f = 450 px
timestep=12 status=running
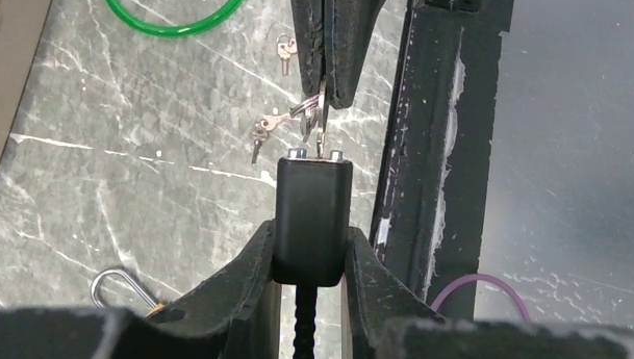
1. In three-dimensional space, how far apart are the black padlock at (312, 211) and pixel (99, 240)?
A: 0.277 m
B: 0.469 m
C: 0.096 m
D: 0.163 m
B
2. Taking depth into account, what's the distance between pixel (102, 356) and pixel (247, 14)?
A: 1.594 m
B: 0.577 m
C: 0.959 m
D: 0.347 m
B
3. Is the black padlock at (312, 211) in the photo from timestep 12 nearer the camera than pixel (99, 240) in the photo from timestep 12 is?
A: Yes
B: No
A
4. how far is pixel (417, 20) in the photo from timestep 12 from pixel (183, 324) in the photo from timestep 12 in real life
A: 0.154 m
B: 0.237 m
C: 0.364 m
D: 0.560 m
D
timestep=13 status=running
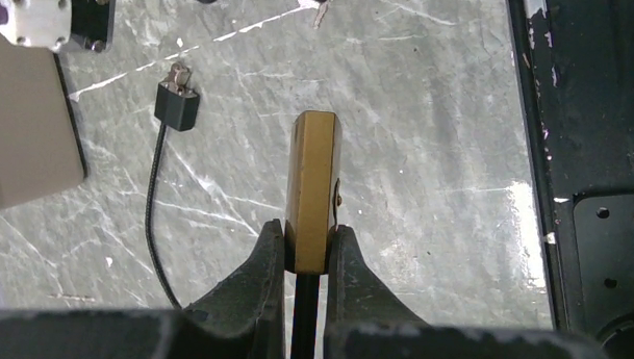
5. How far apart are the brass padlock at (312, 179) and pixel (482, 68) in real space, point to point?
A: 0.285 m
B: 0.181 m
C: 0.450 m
B
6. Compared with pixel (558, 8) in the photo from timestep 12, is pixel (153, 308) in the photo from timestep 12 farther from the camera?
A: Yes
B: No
B
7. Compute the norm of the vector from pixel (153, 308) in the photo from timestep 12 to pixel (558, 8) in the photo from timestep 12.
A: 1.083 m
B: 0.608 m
B
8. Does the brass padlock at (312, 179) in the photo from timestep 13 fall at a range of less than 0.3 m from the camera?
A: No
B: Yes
B
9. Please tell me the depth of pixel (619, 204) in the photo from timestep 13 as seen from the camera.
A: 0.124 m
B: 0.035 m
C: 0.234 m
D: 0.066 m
C
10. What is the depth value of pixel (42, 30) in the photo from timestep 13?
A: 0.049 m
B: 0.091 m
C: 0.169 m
C
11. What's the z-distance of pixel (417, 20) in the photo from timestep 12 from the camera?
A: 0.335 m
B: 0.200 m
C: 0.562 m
C
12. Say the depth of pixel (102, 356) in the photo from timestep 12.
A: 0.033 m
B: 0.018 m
A
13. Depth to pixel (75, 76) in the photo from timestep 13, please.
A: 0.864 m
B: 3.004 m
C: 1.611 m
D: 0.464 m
D
